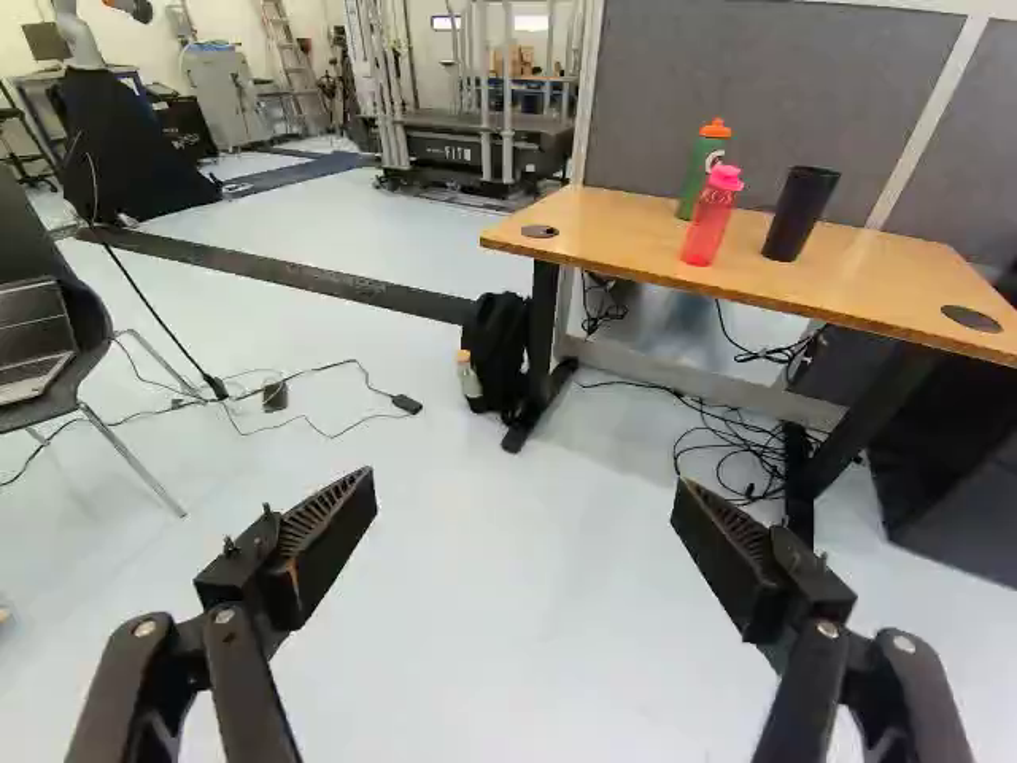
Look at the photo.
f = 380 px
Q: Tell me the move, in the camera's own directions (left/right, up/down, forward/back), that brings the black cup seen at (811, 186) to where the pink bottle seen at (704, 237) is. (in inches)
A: Left 7.6 inches, down 3.5 inches and forward 1.2 inches
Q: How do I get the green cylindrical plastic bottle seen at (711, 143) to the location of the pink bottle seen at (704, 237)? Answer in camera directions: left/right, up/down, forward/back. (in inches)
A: Left 3.5 inches, down 11.3 inches and back 5.7 inches
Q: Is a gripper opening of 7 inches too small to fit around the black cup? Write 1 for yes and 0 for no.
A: 0
